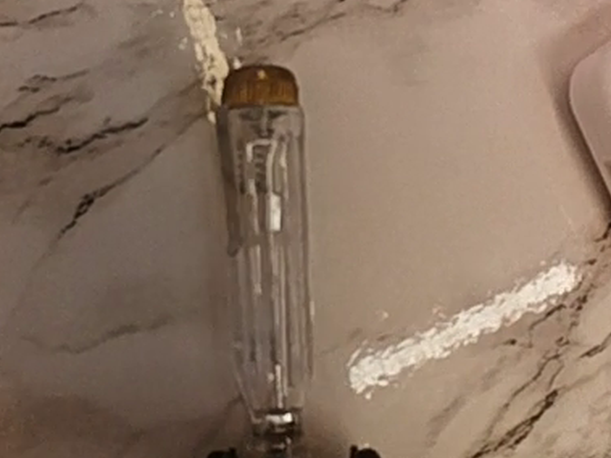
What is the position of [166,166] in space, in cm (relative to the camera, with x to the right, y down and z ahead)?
(-2.5, -1.1, 9.5)

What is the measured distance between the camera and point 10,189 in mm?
90

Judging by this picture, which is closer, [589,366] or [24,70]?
[24,70]

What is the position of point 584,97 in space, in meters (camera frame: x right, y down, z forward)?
(0.058, -0.026, 0.101)

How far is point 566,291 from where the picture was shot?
11.2cm

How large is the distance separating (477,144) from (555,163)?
2.0 cm

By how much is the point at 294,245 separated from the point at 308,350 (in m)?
0.02

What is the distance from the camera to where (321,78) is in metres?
0.10

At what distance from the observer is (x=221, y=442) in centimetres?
9.9

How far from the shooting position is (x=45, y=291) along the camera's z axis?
9.2 centimetres

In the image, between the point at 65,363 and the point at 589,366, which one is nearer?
the point at 65,363

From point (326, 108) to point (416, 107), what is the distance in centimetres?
1.8

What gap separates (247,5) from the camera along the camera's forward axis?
0.10 metres

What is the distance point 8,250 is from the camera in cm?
9.0

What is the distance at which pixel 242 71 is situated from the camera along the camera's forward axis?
9.6 centimetres

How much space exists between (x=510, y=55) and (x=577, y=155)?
0.089 feet

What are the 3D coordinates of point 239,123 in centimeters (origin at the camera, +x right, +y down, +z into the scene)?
(-1.2, -1.9, 9.5)

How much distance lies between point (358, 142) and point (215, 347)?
47 mm

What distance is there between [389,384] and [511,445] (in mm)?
35

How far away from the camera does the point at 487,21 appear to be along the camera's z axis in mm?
107
